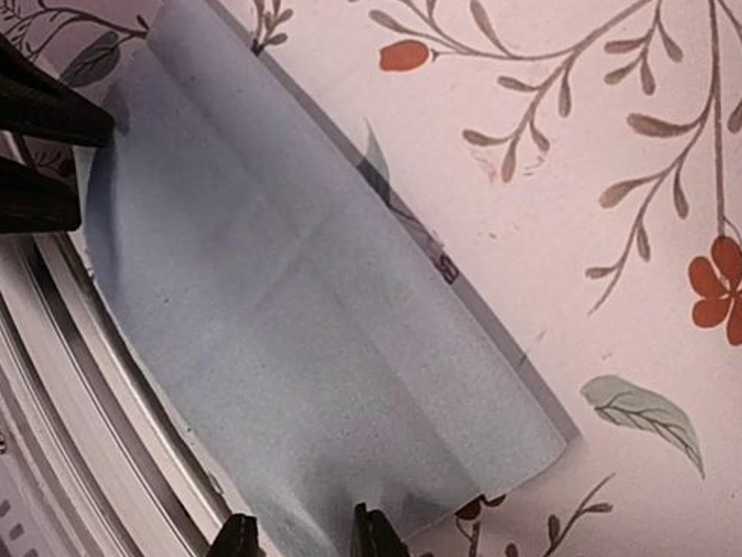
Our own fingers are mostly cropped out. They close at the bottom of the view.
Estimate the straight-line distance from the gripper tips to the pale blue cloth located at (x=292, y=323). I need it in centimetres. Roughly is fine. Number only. 4
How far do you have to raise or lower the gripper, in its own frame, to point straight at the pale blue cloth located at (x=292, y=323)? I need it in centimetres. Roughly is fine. 3 up
